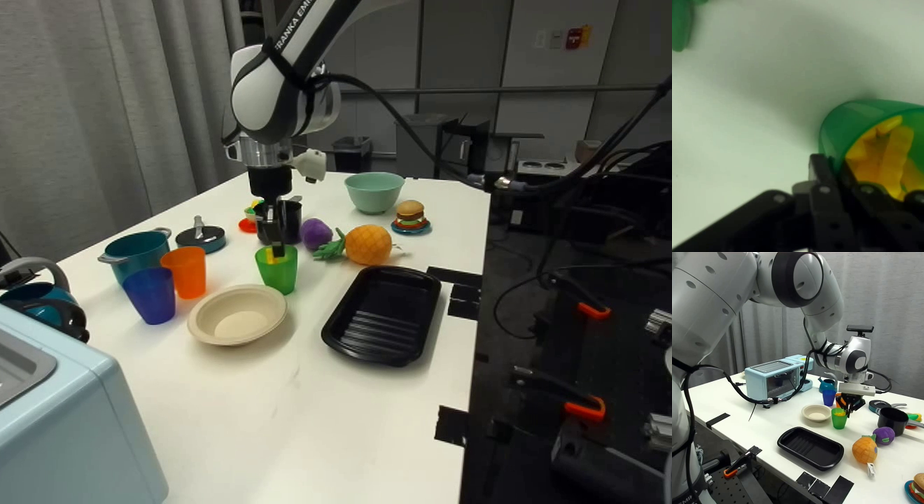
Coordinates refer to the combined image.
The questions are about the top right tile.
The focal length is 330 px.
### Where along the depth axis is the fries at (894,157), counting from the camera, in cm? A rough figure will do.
The fries at (894,157) sits about 21 centimetres away.

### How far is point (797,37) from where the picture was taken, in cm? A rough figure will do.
I'd estimate 21 centimetres.

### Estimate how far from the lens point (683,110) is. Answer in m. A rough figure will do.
0.21 metres or so.

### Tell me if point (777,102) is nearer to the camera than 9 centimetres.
No.

